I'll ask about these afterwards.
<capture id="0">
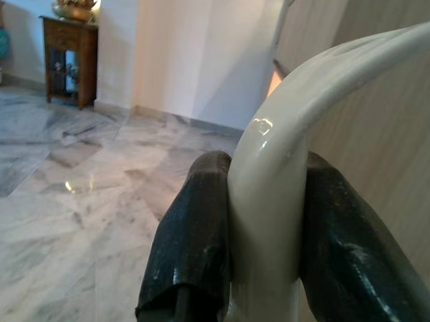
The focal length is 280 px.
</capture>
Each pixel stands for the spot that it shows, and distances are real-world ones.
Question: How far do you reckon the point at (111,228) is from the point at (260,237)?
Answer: ~47.6 in

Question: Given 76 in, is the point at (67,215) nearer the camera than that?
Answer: Yes

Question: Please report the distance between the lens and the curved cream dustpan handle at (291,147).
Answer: ~2.4 in

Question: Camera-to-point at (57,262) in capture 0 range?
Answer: ~37.9 in

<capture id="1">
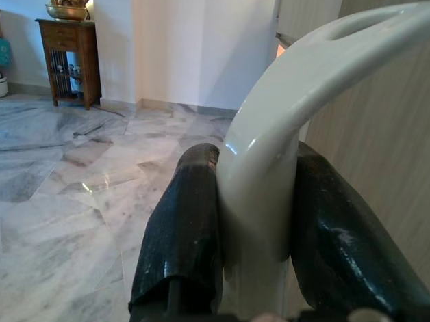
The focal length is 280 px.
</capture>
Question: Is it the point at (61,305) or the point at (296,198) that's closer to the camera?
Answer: The point at (296,198)

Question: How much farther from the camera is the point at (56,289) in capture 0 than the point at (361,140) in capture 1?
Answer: 15.2 in

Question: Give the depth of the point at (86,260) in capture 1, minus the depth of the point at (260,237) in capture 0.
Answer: 36.0 in

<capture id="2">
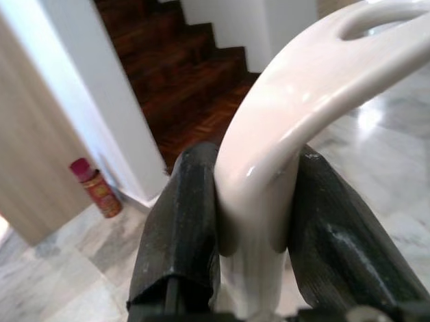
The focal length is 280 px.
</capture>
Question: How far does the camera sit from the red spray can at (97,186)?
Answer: ~48.2 in

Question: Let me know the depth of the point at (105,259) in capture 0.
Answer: ~40.0 in

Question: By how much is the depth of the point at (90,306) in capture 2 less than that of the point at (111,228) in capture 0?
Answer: 7.8 in

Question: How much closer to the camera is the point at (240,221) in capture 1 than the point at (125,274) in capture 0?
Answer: 35.7 in

